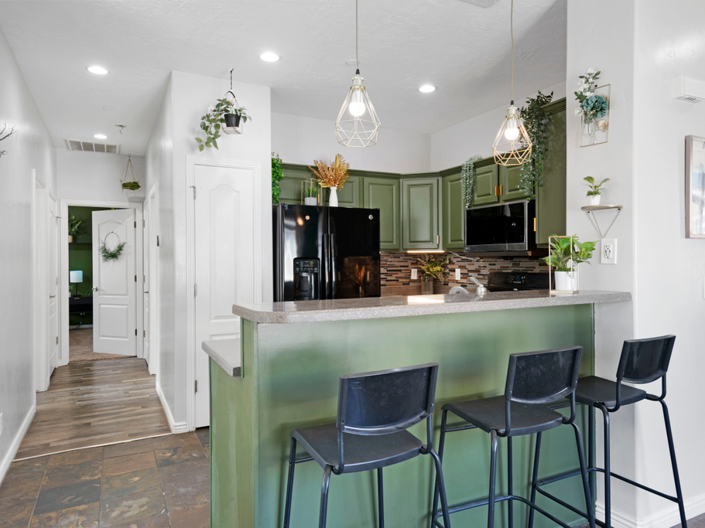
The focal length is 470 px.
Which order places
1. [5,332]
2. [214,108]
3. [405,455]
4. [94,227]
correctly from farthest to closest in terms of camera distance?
[94,227] → [214,108] → [5,332] → [405,455]

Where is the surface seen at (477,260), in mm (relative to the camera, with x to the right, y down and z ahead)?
(1228, -38, 4653)

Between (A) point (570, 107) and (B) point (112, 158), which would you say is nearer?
(A) point (570, 107)

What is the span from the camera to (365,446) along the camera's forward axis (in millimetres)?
1463

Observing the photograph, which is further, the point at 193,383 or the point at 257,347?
the point at 193,383

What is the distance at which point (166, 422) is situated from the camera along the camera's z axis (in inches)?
148

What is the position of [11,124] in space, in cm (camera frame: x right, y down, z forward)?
(-222, -91, 311)

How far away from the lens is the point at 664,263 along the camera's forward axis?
2256mm

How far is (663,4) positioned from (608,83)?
447 mm

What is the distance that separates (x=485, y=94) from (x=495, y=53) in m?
0.83

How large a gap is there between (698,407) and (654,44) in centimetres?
180

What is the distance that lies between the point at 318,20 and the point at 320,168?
1665 millimetres

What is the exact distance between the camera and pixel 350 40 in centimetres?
299

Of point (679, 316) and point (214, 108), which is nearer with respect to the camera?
point (679, 316)

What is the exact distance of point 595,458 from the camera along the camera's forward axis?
2.30 metres

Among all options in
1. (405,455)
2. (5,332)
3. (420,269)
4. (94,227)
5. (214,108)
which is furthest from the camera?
(94,227)

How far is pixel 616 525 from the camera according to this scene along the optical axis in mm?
2229

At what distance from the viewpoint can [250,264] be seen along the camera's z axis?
3736mm

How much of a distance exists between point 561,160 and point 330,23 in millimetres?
1657

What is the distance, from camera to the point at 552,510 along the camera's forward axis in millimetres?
2214

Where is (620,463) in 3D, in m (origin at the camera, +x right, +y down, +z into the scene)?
(1.28, 0.95, 2.24)

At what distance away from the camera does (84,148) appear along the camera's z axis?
5.65 metres

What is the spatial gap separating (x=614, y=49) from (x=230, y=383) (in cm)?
232
